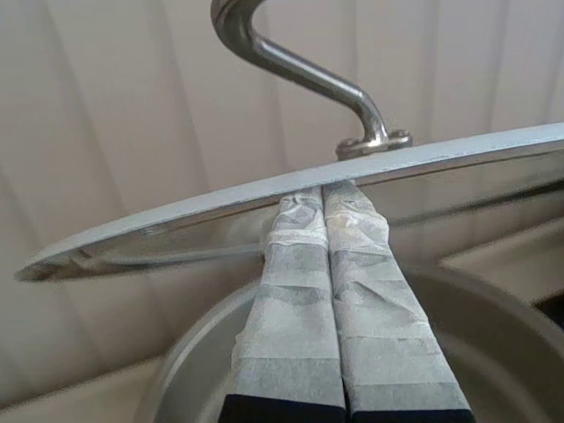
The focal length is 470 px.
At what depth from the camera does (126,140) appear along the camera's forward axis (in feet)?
1.214

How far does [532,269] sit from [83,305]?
461 mm

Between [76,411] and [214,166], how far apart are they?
0.277 meters

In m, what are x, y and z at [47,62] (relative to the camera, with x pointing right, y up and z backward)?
(-0.160, 0.102, -0.324)

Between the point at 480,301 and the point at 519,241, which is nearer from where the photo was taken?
the point at 480,301

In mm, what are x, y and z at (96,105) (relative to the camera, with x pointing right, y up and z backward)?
(-136, 77, -349)

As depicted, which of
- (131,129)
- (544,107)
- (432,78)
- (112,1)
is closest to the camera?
(112,1)

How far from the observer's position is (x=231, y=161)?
1.338 feet

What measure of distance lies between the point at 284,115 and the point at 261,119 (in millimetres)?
20

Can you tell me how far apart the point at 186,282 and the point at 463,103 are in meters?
0.316

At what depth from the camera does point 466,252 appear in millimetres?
524

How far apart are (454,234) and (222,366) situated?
11.33 inches

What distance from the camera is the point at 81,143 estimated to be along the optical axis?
0.359 meters

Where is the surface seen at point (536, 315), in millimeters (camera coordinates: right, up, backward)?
(189, -77, -349)

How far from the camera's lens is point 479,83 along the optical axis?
44.6cm

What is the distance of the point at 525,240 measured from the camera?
52.8cm

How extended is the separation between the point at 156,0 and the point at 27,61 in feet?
0.316

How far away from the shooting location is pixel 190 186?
40.6cm

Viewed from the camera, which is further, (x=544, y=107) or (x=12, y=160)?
(x=544, y=107)

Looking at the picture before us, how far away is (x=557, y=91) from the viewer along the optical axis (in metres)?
0.480

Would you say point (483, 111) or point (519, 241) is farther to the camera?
point (519, 241)

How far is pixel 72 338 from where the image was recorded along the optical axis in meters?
0.453

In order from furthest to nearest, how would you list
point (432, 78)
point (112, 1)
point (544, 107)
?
point (544, 107)
point (432, 78)
point (112, 1)
